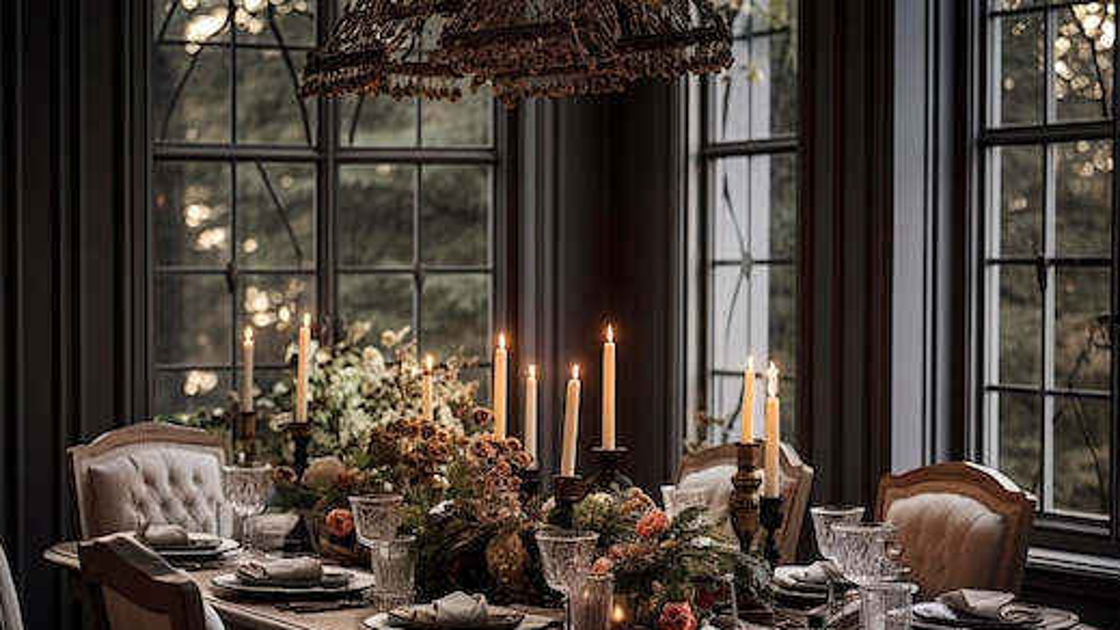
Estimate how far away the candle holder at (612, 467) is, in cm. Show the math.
Edges: (613, 447), (613, 493)
True size ≈ 8.8 cm
Size in the image = 493 - 447 = 46 px
Focal length ≈ 2000 px
Distance from the camera = focal length * true size / size in the image = 2000 * 8.8 / 46 = 382.6 cm
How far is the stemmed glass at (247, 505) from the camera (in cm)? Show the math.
Edges: (247, 466), (247, 550)
True size ≈ 18.2 cm
Size in the image = 550 - 466 = 84 px
Distance from the camera = focal length * true size / size in the image = 2000 * 18.2 / 84 = 433.3 cm
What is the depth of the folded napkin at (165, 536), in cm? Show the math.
Edges: (135, 532), (189, 538)
True size ≈ 12.4 cm
Size in the image = sqrt((189 - 135)^2 + (538 - 532)^2) = 54 px
Distance from the camera = focal length * true size / size in the image = 2000 * 12.4 / 54 = 459.3 cm
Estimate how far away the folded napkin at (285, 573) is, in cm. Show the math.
Edges: (235, 571), (325, 571)
True size ≈ 18.1 cm
Size in the image = 325 - 235 = 90 px
Distance from the camera = focal length * true size / size in the image = 2000 * 18.1 / 90 = 402.2 cm
